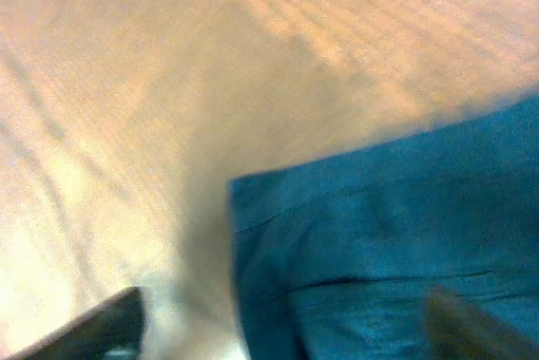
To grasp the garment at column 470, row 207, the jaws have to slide right.
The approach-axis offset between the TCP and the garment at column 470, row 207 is 3.8in.
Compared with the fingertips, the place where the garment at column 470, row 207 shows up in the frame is higher.
